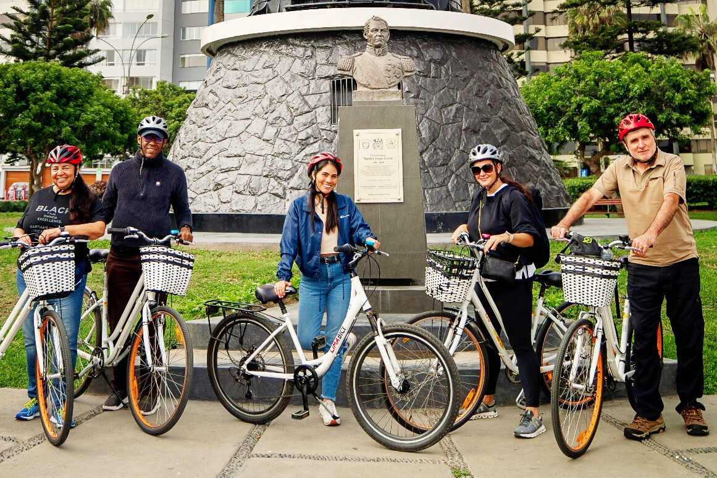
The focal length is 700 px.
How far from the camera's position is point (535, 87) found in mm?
33531

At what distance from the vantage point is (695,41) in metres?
41.2

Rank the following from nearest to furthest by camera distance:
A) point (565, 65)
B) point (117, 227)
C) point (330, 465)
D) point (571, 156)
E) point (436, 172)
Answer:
1. point (330, 465)
2. point (117, 227)
3. point (436, 172)
4. point (565, 65)
5. point (571, 156)

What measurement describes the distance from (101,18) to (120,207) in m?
54.9

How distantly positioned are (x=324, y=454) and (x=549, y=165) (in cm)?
1505

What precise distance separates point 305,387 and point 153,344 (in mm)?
1092

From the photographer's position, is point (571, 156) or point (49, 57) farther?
point (571, 156)

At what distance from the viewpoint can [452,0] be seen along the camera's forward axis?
18297 mm

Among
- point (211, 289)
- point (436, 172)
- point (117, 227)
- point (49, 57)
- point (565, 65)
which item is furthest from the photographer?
point (49, 57)

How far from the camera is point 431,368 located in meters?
4.50

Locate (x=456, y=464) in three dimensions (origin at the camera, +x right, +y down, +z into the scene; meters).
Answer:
(0.59, 1.36, 4.22)

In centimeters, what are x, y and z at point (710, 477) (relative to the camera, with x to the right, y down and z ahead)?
(199, 135, 397)

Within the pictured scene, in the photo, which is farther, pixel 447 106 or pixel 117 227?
pixel 447 106

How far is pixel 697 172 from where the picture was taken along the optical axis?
59.4 m

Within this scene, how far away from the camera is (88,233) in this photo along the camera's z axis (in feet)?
16.7

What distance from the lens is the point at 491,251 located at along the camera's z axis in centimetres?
488

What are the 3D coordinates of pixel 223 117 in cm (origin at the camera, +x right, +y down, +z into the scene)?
(-325, -293, 1698)

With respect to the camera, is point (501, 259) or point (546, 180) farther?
point (546, 180)

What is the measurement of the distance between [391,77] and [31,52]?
37118 millimetres

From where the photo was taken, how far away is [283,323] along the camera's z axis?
487cm

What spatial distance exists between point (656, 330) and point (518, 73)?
3625 cm

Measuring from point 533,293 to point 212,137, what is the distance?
411 inches

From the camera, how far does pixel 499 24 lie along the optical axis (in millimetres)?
17781
